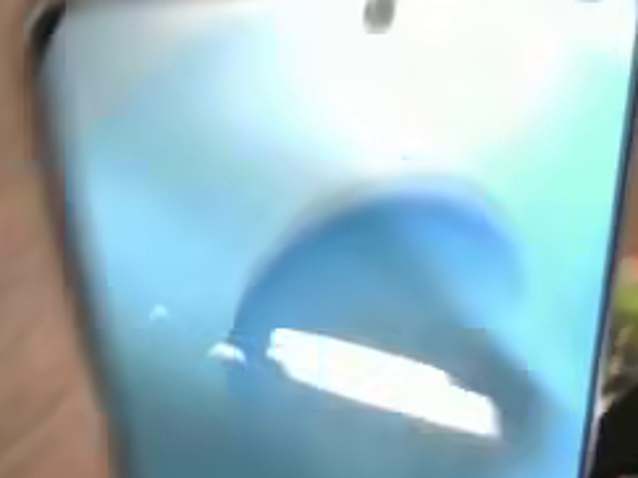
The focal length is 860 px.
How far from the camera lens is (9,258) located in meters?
0.218

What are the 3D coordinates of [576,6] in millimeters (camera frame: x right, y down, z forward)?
(29, -26, 94)

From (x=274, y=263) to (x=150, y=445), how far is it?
0.086 ft

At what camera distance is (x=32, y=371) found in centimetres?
23.0

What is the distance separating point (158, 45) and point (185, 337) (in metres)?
0.032

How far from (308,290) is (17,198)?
0.138 meters

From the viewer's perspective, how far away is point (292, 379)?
0.104 metres

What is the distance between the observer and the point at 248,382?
0.102 metres

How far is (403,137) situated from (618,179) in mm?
32

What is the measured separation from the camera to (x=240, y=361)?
0.331 feet

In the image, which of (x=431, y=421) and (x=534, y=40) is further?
(x=431, y=421)

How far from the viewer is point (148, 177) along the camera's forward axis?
8.8 centimetres

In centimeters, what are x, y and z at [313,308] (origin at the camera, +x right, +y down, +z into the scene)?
(0.0, 0.8, 10.1)

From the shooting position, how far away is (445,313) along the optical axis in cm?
10.8

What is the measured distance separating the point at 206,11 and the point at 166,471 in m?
0.054

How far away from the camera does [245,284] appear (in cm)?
9.7

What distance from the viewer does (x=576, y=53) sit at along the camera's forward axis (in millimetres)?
97

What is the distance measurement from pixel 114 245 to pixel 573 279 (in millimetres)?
60

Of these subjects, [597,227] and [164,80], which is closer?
[164,80]

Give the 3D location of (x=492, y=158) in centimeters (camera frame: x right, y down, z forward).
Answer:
(2.1, -0.9, 10.0)
